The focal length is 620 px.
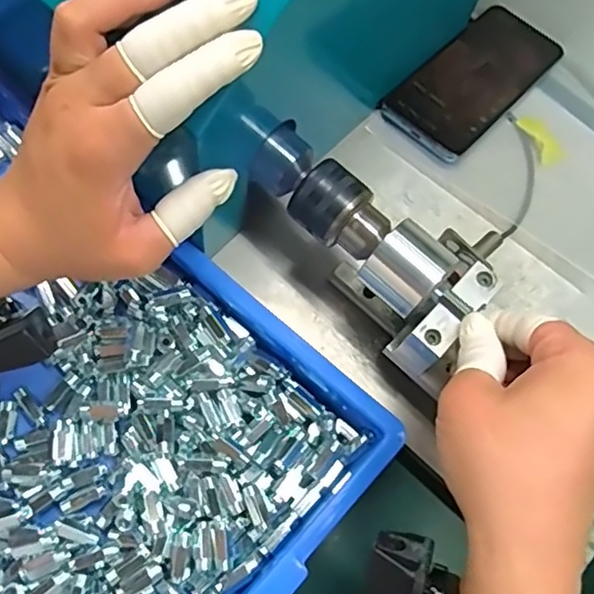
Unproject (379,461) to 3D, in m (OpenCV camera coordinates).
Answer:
(0.049, 0.099, 0.367)

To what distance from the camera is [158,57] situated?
0.27m

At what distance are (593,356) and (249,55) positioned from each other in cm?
19.5

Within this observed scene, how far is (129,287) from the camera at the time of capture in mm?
417

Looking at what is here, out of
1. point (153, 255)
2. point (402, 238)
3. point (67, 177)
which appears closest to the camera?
point (67, 177)

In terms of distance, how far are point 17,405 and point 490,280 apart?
0.979 ft

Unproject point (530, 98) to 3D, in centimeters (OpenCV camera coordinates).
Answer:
(18.1, -15.3, 50.1)

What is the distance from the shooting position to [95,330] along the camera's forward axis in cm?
40.1

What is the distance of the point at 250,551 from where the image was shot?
36.2 cm

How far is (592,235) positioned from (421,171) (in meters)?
0.13

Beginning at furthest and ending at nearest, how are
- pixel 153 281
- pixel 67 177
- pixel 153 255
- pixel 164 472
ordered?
pixel 153 281 > pixel 164 472 > pixel 153 255 > pixel 67 177

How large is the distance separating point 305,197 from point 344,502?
0.581ft

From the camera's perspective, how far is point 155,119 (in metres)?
0.27

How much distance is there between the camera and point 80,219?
291 millimetres

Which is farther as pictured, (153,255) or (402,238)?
(402,238)

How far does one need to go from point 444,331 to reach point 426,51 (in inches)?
10.21

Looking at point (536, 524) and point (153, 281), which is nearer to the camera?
point (536, 524)

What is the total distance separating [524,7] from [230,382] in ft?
1.23

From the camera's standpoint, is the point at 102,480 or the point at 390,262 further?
the point at 102,480

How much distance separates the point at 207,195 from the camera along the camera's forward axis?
1.013 ft

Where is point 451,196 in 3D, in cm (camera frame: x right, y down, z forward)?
(11.1, -7.2, 45.9)

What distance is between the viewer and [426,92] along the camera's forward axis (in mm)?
475

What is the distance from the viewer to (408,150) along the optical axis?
466 mm
